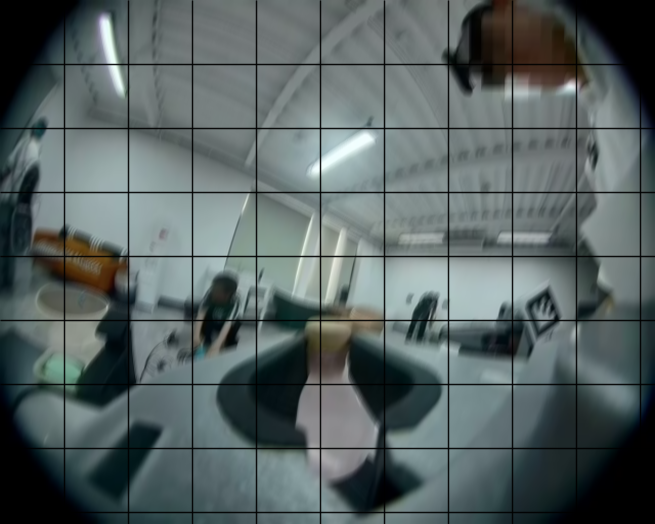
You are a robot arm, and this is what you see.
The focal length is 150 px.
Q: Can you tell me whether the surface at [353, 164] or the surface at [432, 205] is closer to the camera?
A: the surface at [353, 164]
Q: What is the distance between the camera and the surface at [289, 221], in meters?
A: ~3.3 metres
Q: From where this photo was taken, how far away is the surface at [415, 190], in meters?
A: ~2.4 metres
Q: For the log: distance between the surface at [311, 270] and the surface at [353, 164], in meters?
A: ~2.4 metres
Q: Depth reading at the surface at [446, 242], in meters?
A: ~3.7 metres
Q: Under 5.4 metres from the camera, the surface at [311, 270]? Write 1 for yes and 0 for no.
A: 1
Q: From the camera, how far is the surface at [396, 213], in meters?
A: ~3.4 metres
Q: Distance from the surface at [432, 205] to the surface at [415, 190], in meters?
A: ~0.6 metres
